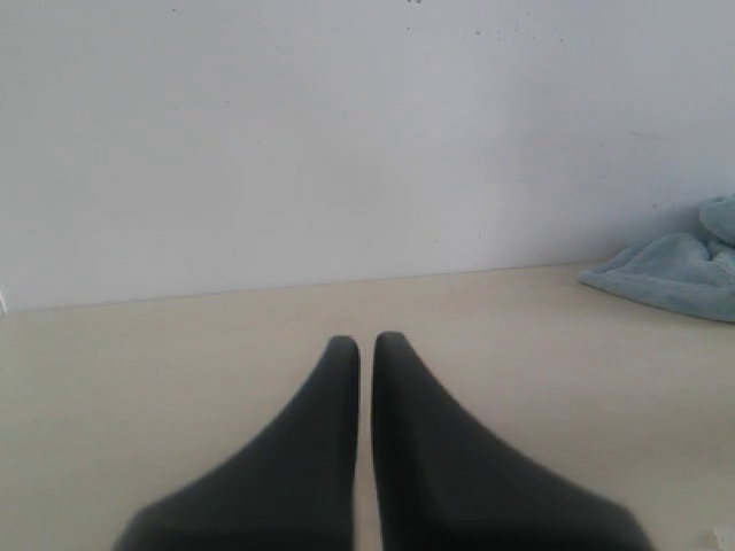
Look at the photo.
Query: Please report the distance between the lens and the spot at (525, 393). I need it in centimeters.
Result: 46.7
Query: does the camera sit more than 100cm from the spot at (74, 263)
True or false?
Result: False
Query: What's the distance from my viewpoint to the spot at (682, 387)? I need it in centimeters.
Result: 45.9
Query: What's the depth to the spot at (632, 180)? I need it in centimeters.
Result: 68.2
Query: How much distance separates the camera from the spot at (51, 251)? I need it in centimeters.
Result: 67.6
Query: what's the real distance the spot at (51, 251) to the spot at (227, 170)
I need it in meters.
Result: 0.235
